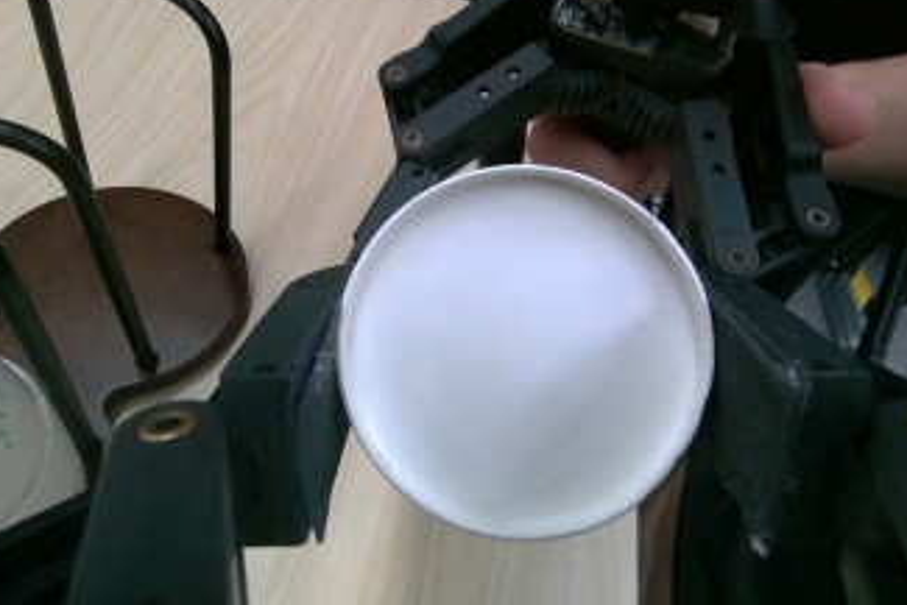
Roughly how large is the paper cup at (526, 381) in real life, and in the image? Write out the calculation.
Real size ~ 5.1 cm
Endpoints: (526, 165), (526, 536)
Size in pixels = 536 - 165 = 371 px
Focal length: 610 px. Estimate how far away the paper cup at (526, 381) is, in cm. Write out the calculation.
Distance = focal length * real size / size in pixels = 610 * 5.1 / 371 = 8.4 cm
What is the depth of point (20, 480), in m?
0.16
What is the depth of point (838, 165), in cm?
31.9
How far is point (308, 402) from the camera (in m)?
0.08
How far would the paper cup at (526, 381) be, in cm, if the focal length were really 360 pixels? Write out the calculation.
Distance = focal length * real size / size in pixels = 360 * 5.1 / 371 = 4.9 cm
